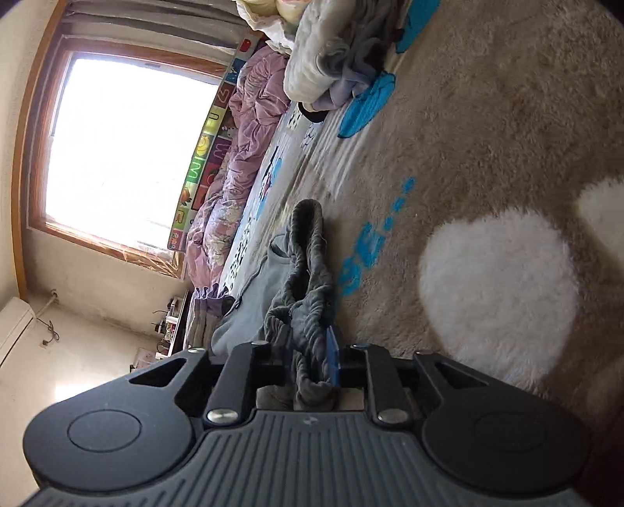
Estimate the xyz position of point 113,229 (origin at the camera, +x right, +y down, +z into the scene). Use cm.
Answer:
(-148.5, -25.8, 184.1)

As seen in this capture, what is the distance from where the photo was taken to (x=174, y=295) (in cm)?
213.8

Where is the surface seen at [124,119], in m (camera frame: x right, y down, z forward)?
(-1.254, -0.989, 1.512)

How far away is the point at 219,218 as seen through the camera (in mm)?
1535

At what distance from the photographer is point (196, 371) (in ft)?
0.25

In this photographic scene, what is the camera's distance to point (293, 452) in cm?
4.6

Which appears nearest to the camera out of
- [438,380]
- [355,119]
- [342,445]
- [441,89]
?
[342,445]

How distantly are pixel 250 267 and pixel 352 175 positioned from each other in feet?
1.36

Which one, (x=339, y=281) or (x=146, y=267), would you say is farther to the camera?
(x=146, y=267)

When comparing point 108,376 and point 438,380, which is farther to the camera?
point 108,376

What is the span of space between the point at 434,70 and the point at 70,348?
2.73m

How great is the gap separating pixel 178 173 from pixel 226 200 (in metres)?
0.56

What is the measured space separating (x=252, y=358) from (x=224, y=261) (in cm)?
154.6

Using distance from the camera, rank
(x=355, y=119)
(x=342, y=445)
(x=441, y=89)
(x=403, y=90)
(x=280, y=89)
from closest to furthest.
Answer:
(x=342, y=445) < (x=441, y=89) < (x=403, y=90) < (x=355, y=119) < (x=280, y=89)

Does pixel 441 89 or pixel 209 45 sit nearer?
pixel 441 89

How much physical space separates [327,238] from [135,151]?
197.8cm

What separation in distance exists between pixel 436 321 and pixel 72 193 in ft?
8.08

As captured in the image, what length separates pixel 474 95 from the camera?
11.1cm

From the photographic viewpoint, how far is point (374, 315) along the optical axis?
0.512ft

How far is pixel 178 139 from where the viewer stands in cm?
166.7

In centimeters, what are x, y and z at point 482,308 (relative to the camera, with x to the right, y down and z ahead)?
(6.4, 1.6, 9.2)

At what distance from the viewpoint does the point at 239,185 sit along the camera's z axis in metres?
1.44

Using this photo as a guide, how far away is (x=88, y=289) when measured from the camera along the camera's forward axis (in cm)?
198.0
